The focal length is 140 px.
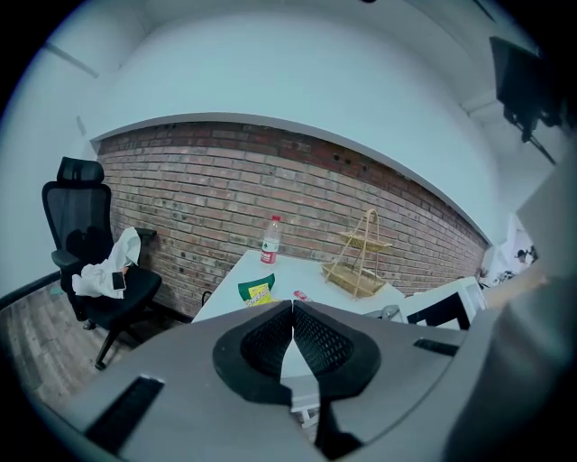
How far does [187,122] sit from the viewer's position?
1.861 feet

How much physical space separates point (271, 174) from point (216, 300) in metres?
0.61

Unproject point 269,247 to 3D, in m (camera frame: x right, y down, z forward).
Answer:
(-0.084, 0.058, 0.517)

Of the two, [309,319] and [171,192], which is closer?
[309,319]

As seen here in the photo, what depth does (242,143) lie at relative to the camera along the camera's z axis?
2.082ft

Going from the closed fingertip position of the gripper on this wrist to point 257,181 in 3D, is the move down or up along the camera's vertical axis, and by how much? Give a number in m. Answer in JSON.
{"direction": "up", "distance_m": 0.320}

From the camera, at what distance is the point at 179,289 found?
747mm

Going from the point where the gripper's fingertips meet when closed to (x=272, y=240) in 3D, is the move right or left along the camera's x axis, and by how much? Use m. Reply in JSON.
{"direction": "left", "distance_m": 0.077}

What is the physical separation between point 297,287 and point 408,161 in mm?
908

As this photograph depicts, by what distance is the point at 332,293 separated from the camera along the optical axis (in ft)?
1.49

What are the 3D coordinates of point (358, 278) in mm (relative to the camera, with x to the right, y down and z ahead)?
(234, 159, 433)

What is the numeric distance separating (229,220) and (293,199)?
14.34 inches

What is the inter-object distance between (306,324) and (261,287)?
12.62 inches

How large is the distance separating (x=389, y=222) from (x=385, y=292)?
1.576 ft

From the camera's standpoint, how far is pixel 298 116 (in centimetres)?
51.9

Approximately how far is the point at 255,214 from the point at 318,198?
0.35 m

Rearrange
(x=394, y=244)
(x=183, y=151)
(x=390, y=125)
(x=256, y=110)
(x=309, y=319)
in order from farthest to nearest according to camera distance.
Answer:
(x=394, y=244) → (x=183, y=151) → (x=390, y=125) → (x=256, y=110) → (x=309, y=319)

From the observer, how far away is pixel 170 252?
0.70 metres

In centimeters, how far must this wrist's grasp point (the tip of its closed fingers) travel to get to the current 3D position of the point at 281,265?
51.9

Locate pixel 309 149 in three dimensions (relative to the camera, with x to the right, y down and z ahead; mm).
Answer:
(101, -450, 667)

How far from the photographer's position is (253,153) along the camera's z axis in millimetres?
651

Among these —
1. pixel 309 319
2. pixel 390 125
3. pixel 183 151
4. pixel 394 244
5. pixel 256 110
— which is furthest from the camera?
pixel 394 244

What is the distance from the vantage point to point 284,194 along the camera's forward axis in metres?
0.70

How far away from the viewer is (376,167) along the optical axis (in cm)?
70.7

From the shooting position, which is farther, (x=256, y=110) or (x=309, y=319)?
(x=256, y=110)

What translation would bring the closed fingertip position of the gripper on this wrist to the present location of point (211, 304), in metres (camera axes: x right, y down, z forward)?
(-0.202, 0.123, 0.173)

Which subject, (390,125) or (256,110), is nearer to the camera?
(256,110)
